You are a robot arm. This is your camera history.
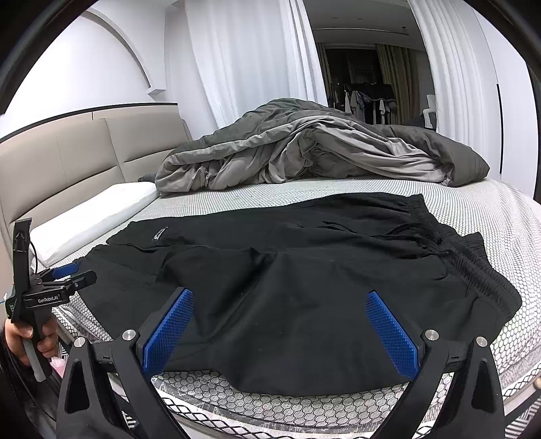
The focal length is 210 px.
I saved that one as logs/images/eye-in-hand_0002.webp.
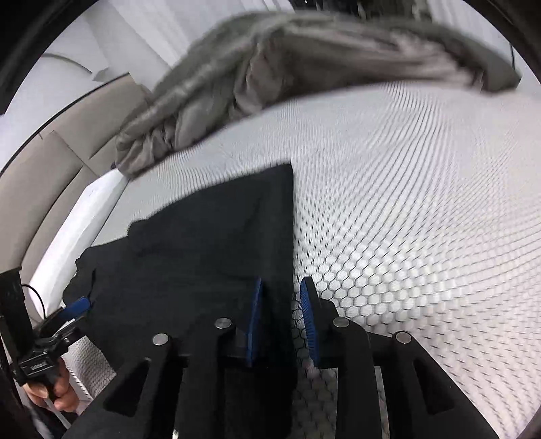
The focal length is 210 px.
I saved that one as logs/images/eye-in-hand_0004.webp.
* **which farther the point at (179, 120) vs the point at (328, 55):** The point at (179, 120).
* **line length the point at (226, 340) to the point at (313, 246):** 109 millimeters.
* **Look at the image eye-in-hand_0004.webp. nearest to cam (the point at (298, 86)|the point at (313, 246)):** The point at (313, 246).
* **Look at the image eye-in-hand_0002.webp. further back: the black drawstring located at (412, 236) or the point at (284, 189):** The point at (284, 189).
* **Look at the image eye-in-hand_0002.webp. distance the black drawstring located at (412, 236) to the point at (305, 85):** 1757 millimeters.
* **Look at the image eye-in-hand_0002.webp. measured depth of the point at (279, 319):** 197 millimeters.
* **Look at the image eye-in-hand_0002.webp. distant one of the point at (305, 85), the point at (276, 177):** The point at (305, 85).
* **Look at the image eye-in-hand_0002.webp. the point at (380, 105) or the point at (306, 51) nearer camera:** The point at (306, 51).
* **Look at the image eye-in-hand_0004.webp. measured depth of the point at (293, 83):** 480 millimeters.
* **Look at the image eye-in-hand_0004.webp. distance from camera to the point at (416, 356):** 50 millimeters.
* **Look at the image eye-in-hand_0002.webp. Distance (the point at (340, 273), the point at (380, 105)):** 3857 millimeters.
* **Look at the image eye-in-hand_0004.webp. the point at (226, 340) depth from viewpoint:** 69 millimeters.
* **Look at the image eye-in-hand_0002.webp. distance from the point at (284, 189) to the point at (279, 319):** 566 millimeters.
